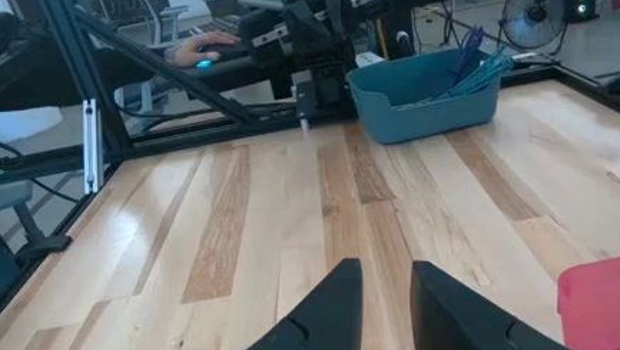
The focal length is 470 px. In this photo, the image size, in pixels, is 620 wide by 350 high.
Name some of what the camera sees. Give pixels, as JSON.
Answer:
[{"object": "teal bin", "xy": [427, 88]}]

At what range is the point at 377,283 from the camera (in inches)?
14.94

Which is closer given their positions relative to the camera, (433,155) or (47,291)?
(47,291)

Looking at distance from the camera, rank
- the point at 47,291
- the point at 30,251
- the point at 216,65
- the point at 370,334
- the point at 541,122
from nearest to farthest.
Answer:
the point at 370,334 < the point at 47,291 < the point at 30,251 < the point at 541,122 < the point at 216,65

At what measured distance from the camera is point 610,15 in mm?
4731

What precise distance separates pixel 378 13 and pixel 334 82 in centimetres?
17.7

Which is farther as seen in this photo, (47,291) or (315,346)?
(47,291)

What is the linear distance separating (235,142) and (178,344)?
17.08 inches

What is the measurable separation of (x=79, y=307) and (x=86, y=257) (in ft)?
0.31

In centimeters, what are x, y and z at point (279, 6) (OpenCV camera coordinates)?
(-3.4, -19.7, 56.2)

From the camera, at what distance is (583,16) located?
4.65 m

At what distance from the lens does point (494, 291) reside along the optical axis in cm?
34.2

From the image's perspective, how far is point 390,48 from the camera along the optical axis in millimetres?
1602

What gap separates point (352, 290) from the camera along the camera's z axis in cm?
8.6

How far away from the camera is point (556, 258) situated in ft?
1.18

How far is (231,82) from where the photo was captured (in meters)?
1.03

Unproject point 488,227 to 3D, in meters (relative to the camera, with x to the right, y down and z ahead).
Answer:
(0.166, 0.048, 0.417)

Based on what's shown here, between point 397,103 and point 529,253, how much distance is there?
1.313 ft
